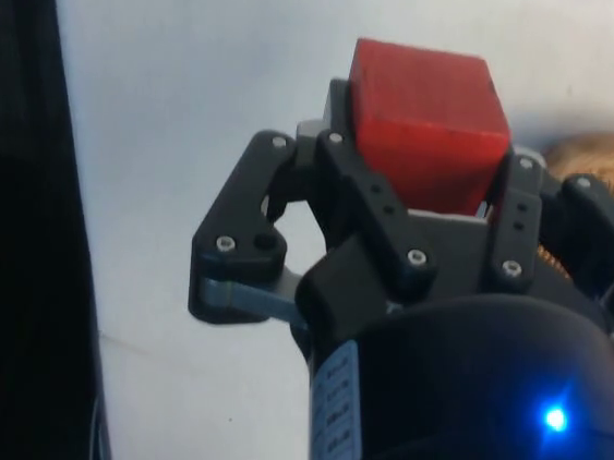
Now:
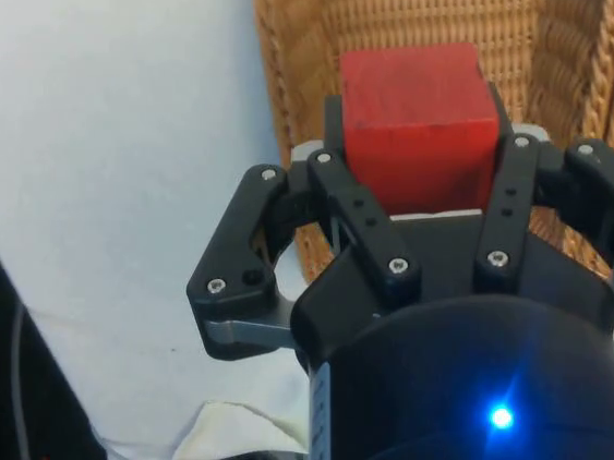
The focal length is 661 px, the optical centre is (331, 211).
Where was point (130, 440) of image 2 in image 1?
out of view
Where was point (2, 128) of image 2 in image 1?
[170, 227]
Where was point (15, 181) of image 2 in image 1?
[156, 270]
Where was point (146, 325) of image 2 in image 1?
[216, 399]
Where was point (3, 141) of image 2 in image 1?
[164, 238]
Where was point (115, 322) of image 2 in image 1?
[186, 393]
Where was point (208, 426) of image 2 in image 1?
out of view
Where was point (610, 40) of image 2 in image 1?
out of view
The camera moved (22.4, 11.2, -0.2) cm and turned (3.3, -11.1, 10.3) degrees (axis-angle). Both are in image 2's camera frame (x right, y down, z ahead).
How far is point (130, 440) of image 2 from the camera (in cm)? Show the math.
Same point in image 1: out of view, so can't triangulate
Estimated depth ≈ 75.6 cm
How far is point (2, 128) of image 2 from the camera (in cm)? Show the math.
Same point in image 1: (170, 227)
Lens distortion: small
With the camera's turn undone = (170, 227) rotated by (-3.3, 11.1, -10.3) degrees = (309, 281)
Disparity in x = 309 − 2 = 307 px
Pixels from centre = 309 − 331 = -22 px
Depth = (focal length × move right − pixels from centre × move ahead) ÷ disparity = (661 × 22.4 − (-22) × (-0.2)) ÷ 307 = (14806.4 − 4.4) ÷ 307 = 14802 ÷ 307 = 48.2 cm
